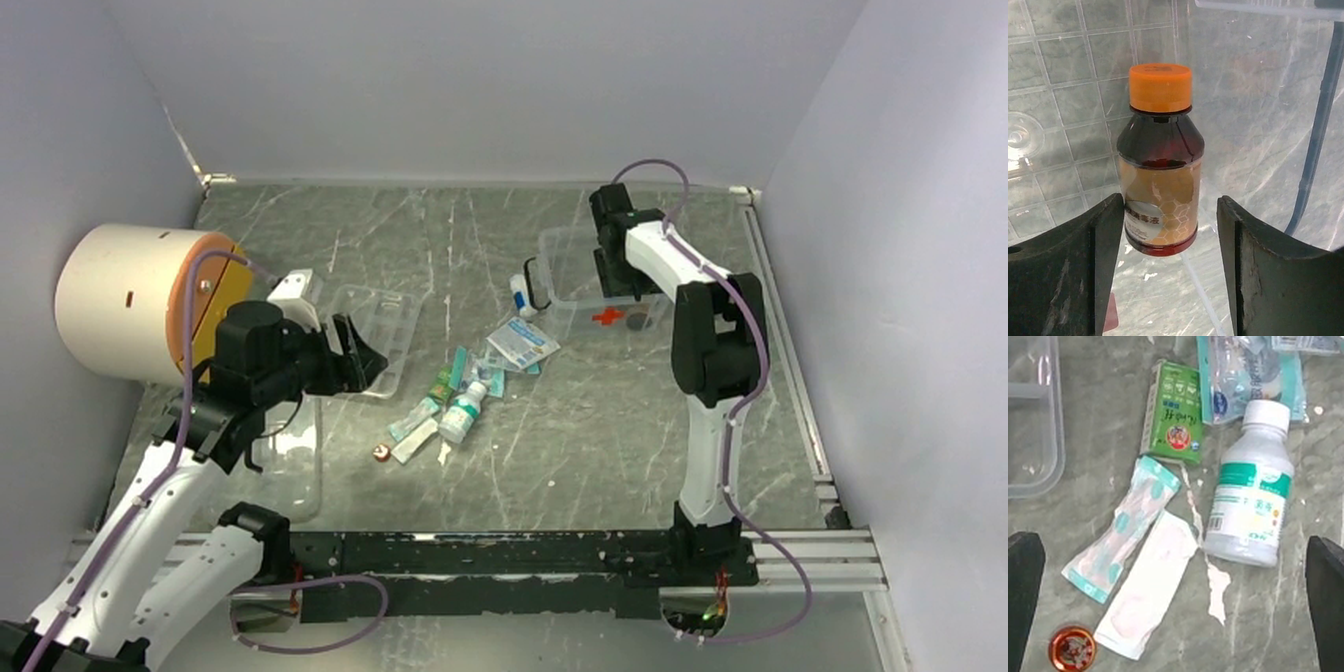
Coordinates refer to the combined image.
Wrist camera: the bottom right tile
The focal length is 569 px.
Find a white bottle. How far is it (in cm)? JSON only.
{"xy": [1248, 488], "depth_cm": 33.3}
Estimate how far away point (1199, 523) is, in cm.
36.3
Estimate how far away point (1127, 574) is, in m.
0.337
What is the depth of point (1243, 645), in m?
0.369
